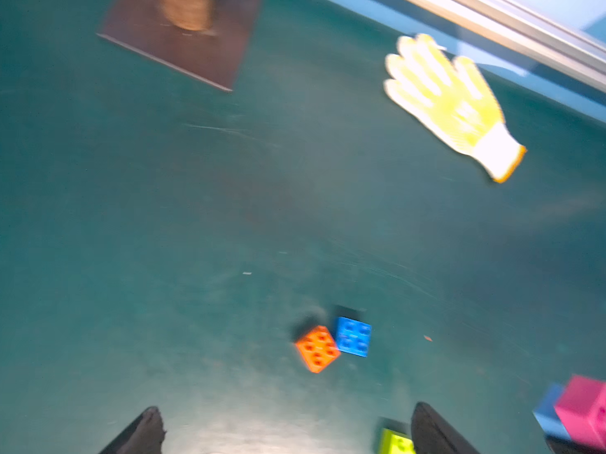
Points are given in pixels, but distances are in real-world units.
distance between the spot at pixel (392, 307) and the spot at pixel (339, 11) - 37.0 cm.
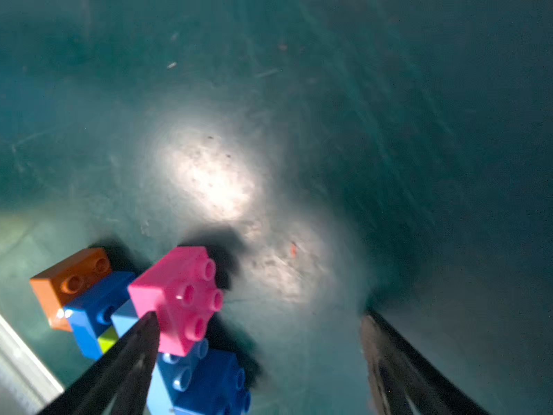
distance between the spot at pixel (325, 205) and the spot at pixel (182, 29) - 8.3 cm.
